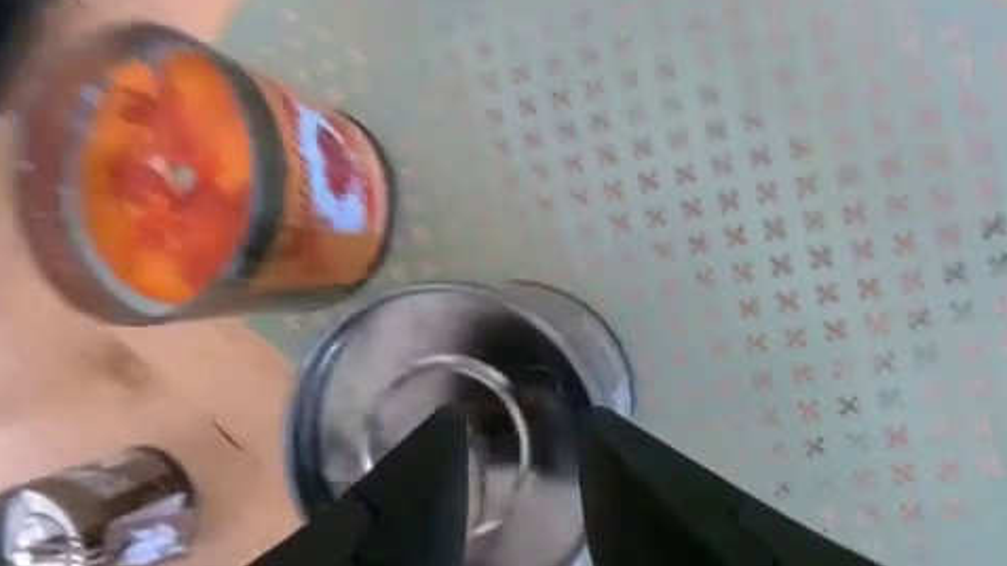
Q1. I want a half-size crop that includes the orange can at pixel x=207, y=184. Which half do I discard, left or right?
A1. Right

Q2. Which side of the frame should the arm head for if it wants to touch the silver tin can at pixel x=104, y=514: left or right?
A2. Left

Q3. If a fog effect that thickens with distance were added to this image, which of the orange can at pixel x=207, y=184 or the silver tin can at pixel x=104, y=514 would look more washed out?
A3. The silver tin can

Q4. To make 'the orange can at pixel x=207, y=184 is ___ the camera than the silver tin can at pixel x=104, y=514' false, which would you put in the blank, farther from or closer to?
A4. Farther from

